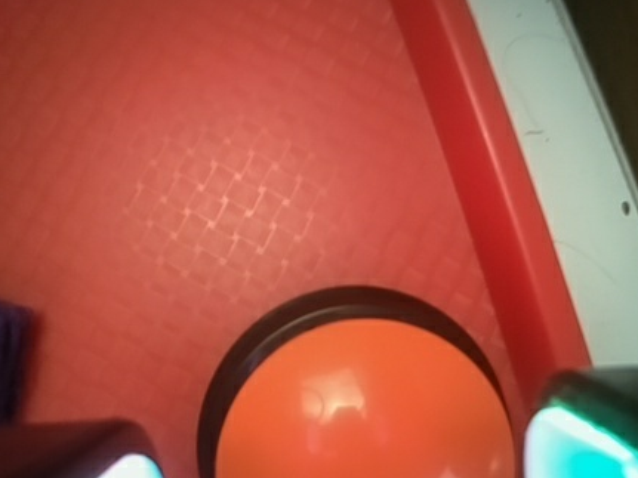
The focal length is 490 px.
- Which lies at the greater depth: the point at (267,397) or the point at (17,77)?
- The point at (17,77)
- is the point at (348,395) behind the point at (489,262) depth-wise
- No
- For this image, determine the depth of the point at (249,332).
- 13.0cm
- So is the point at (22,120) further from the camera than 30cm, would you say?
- No
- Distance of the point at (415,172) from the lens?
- 15.1cm
